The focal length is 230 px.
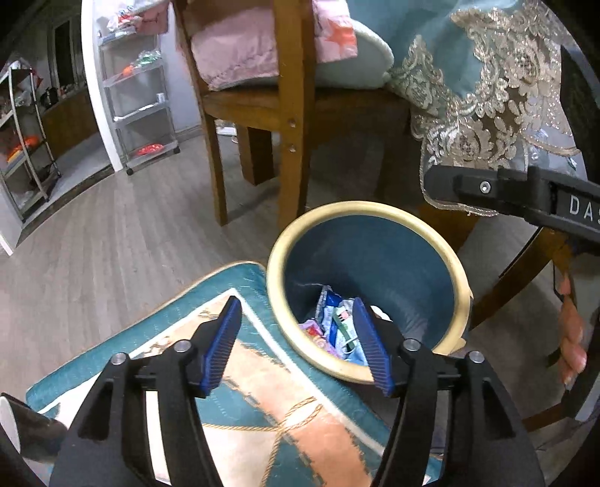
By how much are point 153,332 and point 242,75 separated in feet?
1.293

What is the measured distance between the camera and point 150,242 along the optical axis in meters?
0.649

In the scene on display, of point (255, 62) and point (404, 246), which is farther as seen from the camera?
point (404, 246)

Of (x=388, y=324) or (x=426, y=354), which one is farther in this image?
(x=388, y=324)

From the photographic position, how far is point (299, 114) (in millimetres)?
266

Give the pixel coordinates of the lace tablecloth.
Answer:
(487, 93)

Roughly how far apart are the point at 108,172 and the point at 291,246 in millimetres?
1496

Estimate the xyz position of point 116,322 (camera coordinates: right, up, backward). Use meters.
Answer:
(-0.485, -0.209, -0.452)

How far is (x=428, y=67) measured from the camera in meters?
0.229

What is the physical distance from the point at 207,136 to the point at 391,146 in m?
0.471

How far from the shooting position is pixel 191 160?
102.9 cm

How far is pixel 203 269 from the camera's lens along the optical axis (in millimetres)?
585

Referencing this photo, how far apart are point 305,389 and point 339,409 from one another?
0.130 feet

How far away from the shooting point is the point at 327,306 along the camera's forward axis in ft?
1.469

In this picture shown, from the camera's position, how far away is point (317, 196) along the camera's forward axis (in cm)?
79.8

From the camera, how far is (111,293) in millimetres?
509

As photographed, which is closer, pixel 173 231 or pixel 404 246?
pixel 404 246

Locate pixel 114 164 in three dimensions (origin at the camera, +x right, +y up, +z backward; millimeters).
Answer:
(-1118, 492, -1020)
